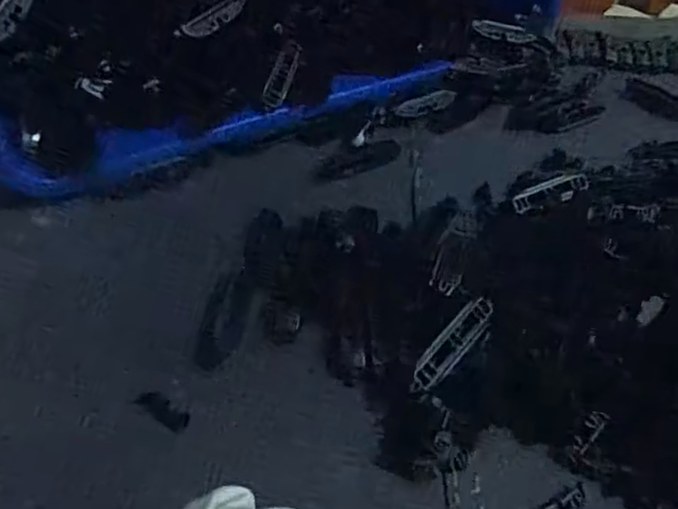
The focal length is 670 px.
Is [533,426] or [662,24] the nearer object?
[533,426]

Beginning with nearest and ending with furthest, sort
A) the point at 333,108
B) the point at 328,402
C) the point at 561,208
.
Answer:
the point at 328,402, the point at 561,208, the point at 333,108

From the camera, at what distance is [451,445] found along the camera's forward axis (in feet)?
1.315

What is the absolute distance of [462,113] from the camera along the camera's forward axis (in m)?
0.675

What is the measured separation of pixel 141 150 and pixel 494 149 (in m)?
0.326

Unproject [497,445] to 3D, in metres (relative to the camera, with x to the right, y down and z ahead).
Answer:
(0.095, 0.114, 0.401)

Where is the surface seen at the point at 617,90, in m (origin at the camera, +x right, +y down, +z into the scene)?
(0.309, -0.182, 0.722)

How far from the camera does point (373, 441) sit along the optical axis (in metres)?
0.411

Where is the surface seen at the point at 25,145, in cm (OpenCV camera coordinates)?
(-25.3, -8.9, 56.0)

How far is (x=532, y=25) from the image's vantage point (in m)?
0.737

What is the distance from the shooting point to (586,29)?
790 millimetres

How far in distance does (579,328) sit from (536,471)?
9.4 cm

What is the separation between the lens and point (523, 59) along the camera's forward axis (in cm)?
71.5

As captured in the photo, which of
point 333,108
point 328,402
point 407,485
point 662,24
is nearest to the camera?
point 407,485

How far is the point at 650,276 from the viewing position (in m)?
0.437

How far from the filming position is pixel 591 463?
1.267ft

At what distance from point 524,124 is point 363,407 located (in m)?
0.380

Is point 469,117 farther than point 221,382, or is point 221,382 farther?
point 469,117

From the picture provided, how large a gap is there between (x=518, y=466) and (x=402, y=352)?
0.327 ft

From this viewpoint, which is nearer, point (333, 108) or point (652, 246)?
point (652, 246)

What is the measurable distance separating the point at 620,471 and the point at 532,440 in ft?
0.168

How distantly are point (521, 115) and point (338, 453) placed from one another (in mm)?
421

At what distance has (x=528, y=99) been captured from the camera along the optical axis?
693 mm
